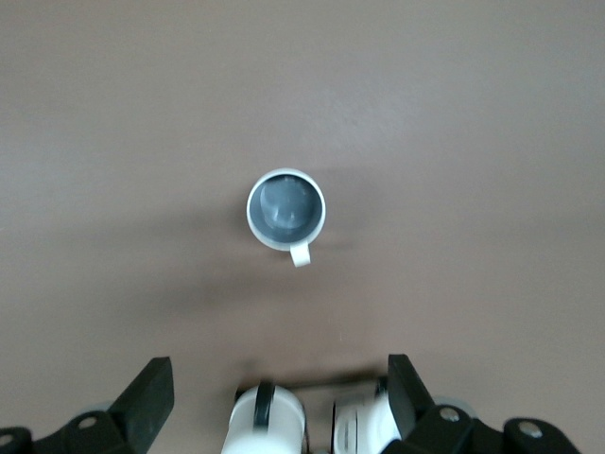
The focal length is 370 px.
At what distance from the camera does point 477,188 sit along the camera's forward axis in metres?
0.469

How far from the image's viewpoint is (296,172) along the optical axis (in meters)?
0.429

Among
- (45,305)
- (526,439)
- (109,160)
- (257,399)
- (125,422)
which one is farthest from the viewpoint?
(45,305)

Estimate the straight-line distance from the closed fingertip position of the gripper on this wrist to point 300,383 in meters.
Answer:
0.393

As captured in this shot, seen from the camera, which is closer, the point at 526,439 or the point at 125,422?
the point at 526,439

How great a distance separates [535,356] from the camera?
515mm

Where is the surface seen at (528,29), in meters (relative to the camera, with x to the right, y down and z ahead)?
(0.267, -0.237, 0.432)

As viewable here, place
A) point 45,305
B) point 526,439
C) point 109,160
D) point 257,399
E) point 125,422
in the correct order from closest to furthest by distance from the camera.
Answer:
point 526,439 → point 125,422 → point 257,399 → point 109,160 → point 45,305

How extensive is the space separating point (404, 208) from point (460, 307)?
0.532 feet

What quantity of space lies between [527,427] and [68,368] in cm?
59.3

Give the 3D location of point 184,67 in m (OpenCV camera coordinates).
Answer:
(-0.145, -0.194, 0.438)

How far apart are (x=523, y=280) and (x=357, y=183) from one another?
0.264m

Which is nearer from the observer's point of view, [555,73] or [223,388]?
[555,73]

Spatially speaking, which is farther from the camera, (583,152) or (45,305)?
(45,305)

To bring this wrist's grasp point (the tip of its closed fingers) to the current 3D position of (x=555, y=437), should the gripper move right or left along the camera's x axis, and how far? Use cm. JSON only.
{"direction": "right", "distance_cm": 7.5}

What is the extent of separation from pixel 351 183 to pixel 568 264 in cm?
31.6

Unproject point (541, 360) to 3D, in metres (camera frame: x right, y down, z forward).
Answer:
(0.337, 0.189, 0.517)

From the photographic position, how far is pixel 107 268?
0.486m

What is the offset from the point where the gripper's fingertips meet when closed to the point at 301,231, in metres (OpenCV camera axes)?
(0.006, -0.056, 0.291)

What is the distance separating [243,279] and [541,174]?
1.346 feet

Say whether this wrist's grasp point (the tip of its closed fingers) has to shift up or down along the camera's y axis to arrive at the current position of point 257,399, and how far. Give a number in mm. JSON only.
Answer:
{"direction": "down", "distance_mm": 136}

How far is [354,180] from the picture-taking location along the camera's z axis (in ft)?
1.529

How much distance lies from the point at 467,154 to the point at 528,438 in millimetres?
424

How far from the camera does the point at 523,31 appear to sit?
0.432m

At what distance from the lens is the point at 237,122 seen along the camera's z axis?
0.451 meters

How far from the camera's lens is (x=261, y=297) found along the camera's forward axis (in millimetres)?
496

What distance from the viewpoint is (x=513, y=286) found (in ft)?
1.623
